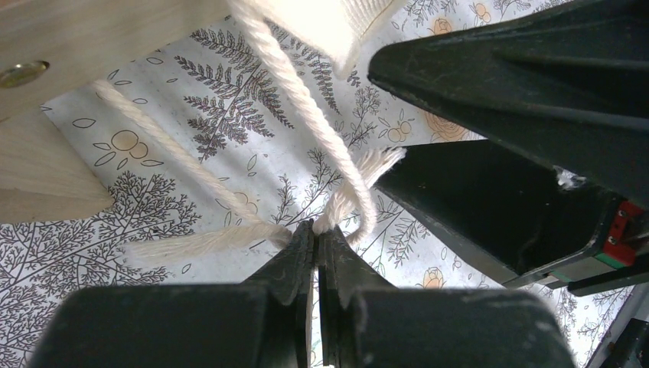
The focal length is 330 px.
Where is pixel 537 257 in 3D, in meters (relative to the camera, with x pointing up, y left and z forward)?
(-0.028, -0.084, 0.129)

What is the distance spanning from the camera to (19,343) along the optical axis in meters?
0.136

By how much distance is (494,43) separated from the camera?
9.1 centimetres

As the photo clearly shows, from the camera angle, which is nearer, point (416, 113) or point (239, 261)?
point (239, 261)

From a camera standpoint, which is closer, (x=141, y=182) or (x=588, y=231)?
(x=588, y=231)

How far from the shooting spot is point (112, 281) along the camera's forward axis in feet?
0.488

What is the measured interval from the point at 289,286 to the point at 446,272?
0.171m

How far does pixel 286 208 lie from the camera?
181 millimetres

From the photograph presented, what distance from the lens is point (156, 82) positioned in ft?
0.529

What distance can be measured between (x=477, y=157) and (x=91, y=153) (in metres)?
0.175

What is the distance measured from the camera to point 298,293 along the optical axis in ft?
0.230

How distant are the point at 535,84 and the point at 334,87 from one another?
0.416 ft

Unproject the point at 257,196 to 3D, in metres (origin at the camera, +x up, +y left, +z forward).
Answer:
(-0.005, 0.036, 0.176)

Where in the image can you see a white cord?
(306,100)

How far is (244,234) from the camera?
169mm

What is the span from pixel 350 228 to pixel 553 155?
0.407 ft

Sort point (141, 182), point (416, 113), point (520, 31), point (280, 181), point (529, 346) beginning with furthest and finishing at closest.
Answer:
point (416, 113) → point (280, 181) → point (141, 182) → point (520, 31) → point (529, 346)

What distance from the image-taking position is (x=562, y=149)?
0.077 m
